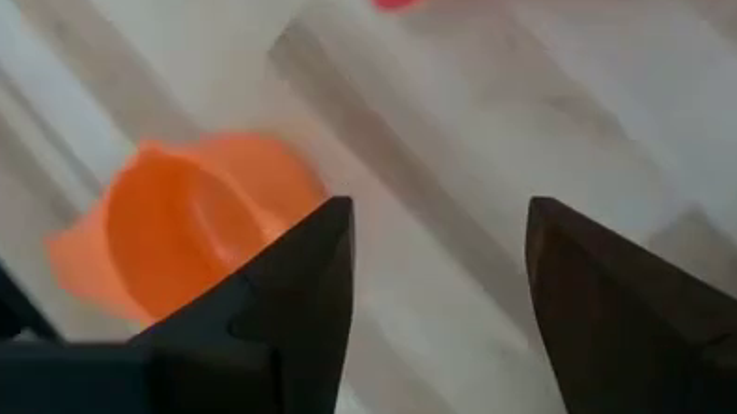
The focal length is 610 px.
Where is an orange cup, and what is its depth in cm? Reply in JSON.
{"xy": [202, 200], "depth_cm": 28.5}
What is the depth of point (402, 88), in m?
0.243
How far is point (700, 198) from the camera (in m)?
0.210
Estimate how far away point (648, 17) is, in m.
0.203
